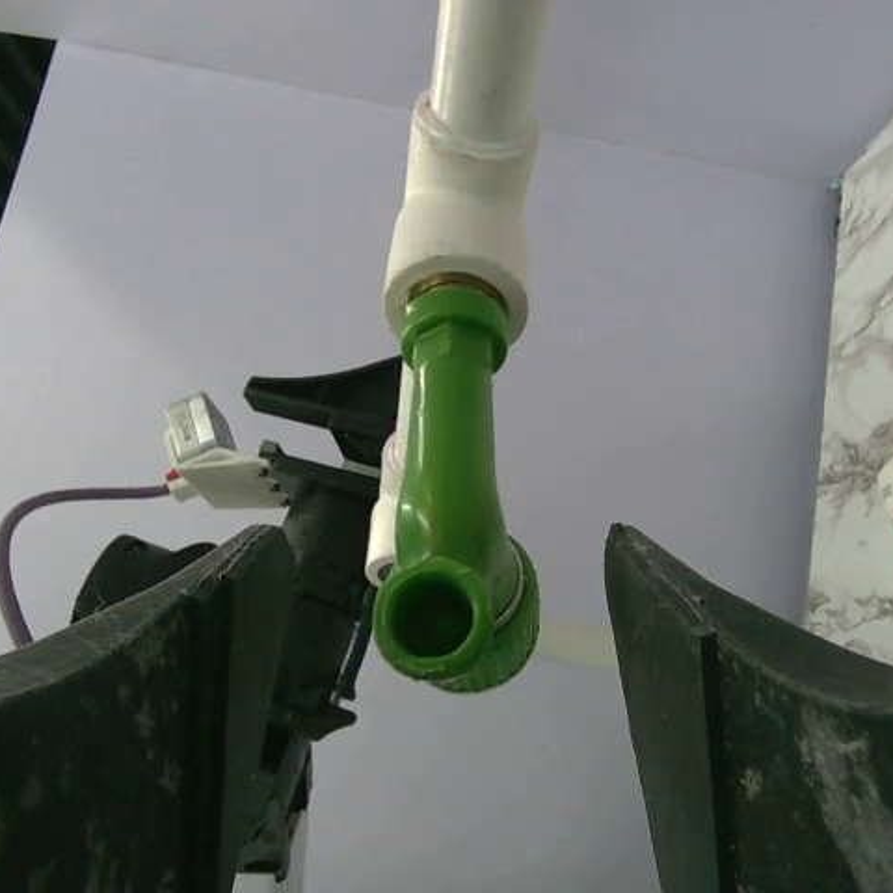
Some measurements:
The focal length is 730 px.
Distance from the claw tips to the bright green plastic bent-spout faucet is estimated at 0.5 inches.
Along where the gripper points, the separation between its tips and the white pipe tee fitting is 2.9 inches.
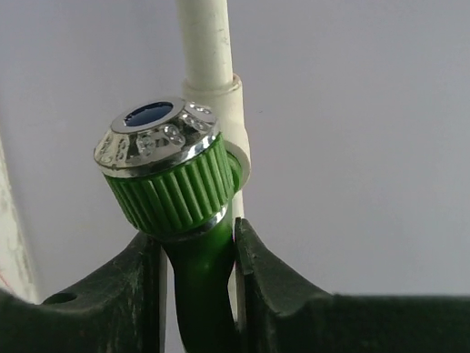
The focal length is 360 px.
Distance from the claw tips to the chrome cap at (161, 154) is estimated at 2.4 inches.
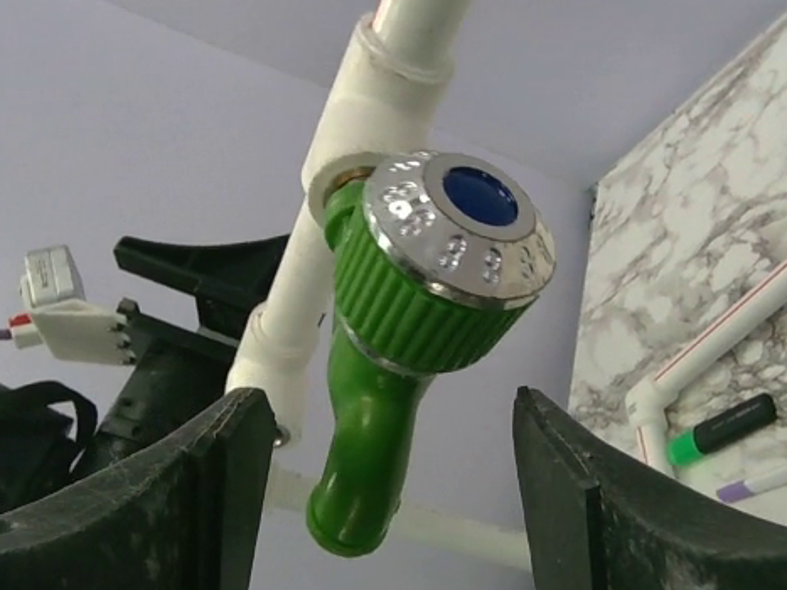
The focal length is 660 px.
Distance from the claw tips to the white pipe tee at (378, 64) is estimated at 4.1 inches.
